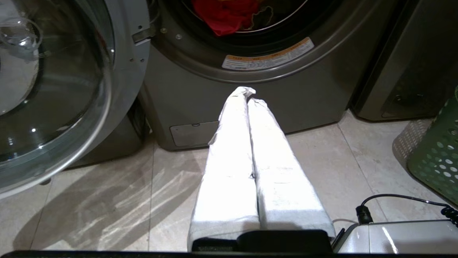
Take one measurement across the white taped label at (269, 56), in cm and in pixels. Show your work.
True size ≈ 23.6 cm
Opposite edges: (222, 67), (313, 46)
Apparent size = sqrt((313 - 222)^2 + (67 - 46)^2) = 93 px
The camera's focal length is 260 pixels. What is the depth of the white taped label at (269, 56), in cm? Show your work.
Depth = focal length * true size / apparent size = 260 * 23.6 / 93 = 66.0 cm
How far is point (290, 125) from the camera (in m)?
0.859
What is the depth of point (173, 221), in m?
0.735
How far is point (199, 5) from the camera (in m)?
0.690
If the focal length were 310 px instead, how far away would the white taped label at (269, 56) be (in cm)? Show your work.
Depth = focal length * true size / apparent size = 310 * 23.6 / 93 = 78.7 cm
